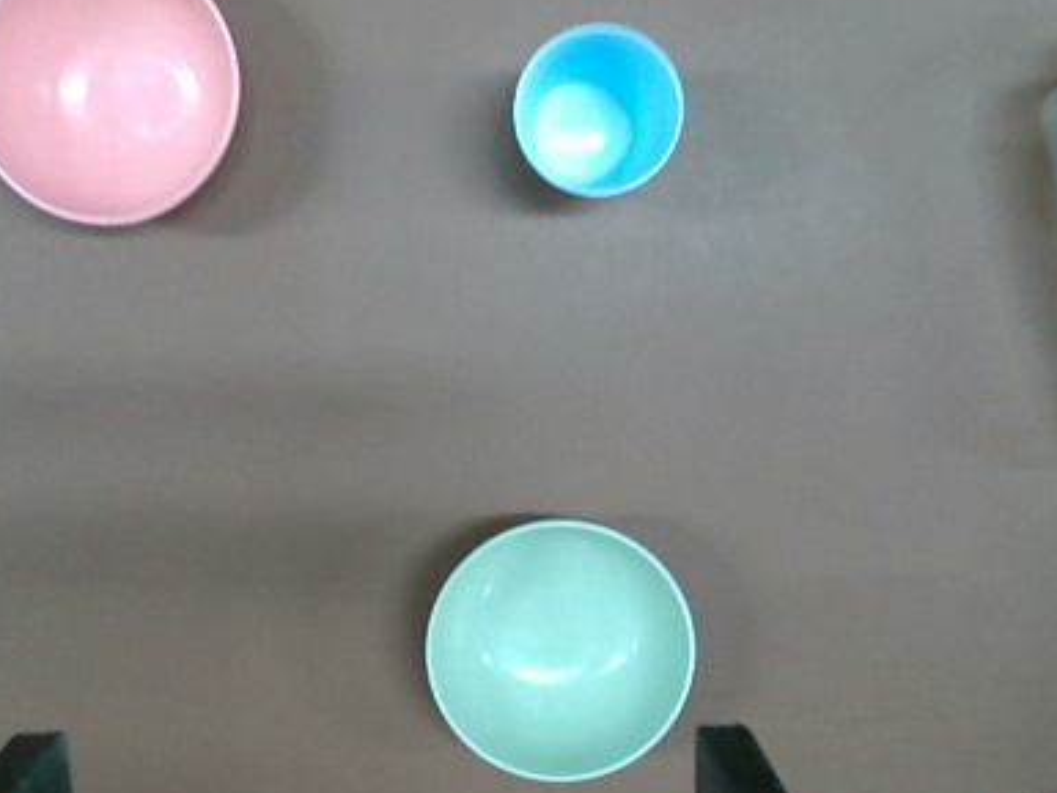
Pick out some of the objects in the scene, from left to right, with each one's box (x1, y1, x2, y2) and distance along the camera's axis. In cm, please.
- green bowl: [426, 519, 697, 782], 57.8 cm
- blue cup: [513, 22, 684, 198], 55.1 cm

